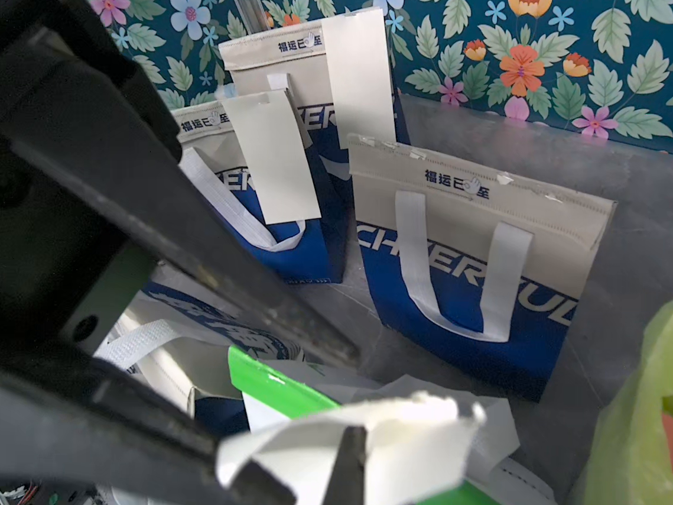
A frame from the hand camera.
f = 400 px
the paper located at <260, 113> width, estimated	2.5 in.
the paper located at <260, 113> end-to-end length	5.4 in.
